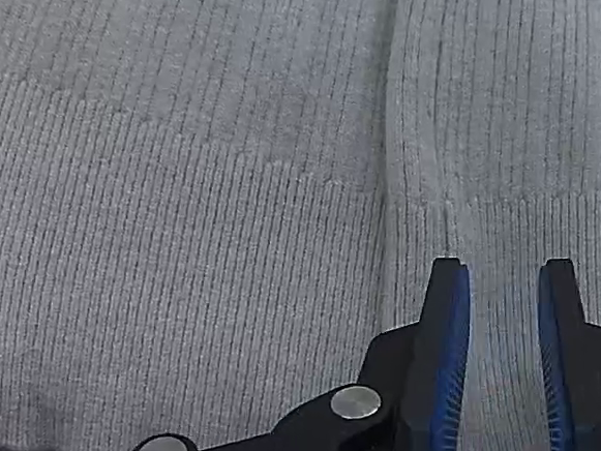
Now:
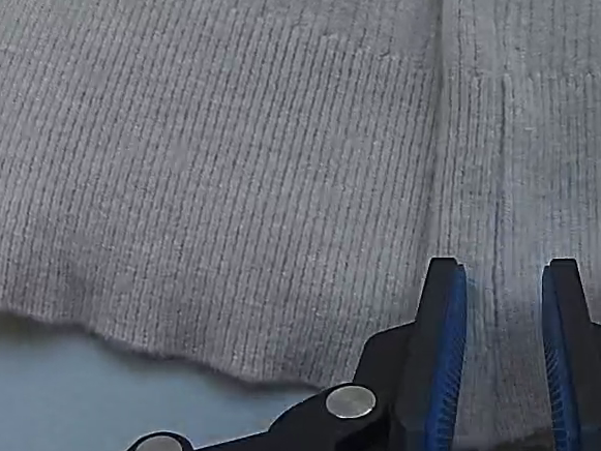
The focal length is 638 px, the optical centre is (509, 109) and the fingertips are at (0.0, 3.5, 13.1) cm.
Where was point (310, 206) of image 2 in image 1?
[265, 333]
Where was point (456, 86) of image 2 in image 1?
[403, 217]
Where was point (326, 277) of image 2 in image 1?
[284, 399]
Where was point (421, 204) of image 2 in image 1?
[368, 325]
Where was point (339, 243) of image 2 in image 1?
[294, 367]
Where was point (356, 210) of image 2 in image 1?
[307, 335]
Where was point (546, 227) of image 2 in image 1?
[486, 343]
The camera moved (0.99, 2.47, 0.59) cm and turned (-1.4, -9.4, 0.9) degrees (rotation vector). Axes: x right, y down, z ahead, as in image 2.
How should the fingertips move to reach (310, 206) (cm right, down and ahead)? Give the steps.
Same point in image 1: (265, 333)
Lens distortion: too large to triangulate
Depth by eye ~ 12.2 cm
Right of the camera ~ -4.0 cm
Down from the camera ~ 1.9 cm
From the fingertips = (right, down, depth) - fingertips = (-4.0, 1.9, 12.2) - (0.0, 3.5, 13.1) = (-4.0, -1.6, -0.9) cm
Between the fingers? maybe
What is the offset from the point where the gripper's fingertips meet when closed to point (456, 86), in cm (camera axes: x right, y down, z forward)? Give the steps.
Same point in image 1: (403, 217)
Lens distortion: small
Without the rotation = (403, 217) rotated by (1.4, 9.4, -0.9) degrees = (510, 200)
Parallax in y = 200 - 86 = 114 px
Pixels from centre = 200 - 109 = 91 px
Depth = (focal length * move down - pixels from centre * move ahead) / parallax = (638 * 2.47 - 91 * 0.59) / 114 = (1575.86 - 53.69) / 114 = 1522.17 / 114 = 13.4 cm
Right of the camera = (x - centre x) * depth / focal length = (456 - 509) * 13.4 / 638 = -1.1 cm
Down from the camera = (y - centre y) * depth / focal length = (86 - 109) * 13.4 / 638 = -0.5 cm
From the fingertips = (right, down, depth) - fingertips = (-1.1, -0.5, 13.4) - (0.0, 3.5, 13.1) = (-1.1, -4.0, 0.3) cm
Between the fingers? no
